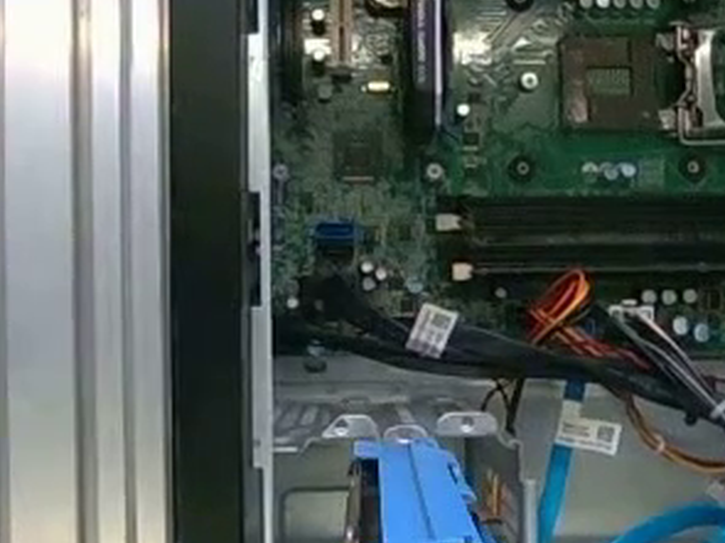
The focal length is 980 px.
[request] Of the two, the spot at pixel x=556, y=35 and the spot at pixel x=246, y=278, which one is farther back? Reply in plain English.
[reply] Of the spot at pixel x=556, y=35 and the spot at pixel x=246, y=278, the one with the larger depth is the spot at pixel x=556, y=35.
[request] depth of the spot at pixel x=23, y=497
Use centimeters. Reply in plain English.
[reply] Along the camera's viewing axis, the spot at pixel x=23, y=497 is 43 centimeters out.
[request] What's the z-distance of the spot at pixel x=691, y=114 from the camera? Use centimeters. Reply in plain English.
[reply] The spot at pixel x=691, y=114 has a depth from the camera of 42 centimeters.
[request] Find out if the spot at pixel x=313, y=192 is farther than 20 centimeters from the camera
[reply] yes
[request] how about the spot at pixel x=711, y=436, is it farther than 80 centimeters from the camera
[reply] no
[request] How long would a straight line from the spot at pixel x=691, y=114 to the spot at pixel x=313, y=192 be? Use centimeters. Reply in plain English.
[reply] A straight line from the spot at pixel x=691, y=114 to the spot at pixel x=313, y=192 would be 17 centimeters long.
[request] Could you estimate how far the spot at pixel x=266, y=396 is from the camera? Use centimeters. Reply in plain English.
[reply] Along the camera's viewing axis, the spot at pixel x=266, y=396 is 27 centimeters out.
